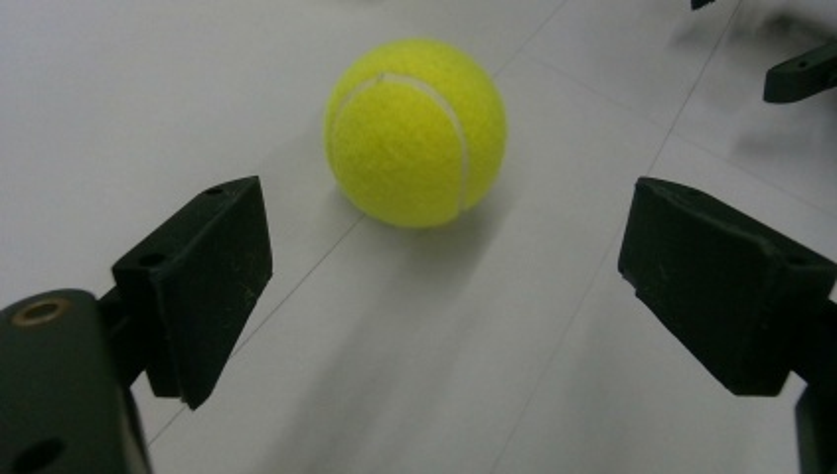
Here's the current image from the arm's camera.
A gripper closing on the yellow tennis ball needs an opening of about 61 mm.
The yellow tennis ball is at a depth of 129 mm.
